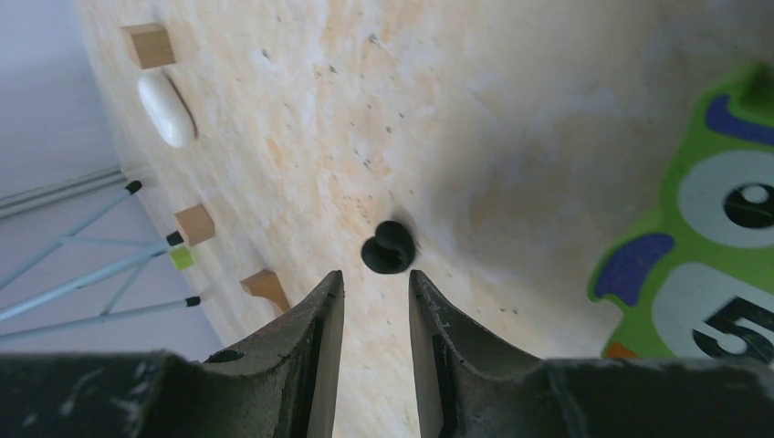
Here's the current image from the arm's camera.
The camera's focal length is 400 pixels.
Question: Looking at this shot, is the green owl toy @ x=694, y=265 on the left side of the fingertips?
Answer: No.

Question: In camera depth, does carrying the black earbud @ x=387, y=248 to the green owl toy @ x=694, y=265 take it farther from the lens or closer to the lens?
Answer: Closer.

Question: Horizontally in the photo, is the path from the green owl toy @ x=694, y=265 to the black earbud @ x=387, y=248 to the right or to the left?
Answer: Left.

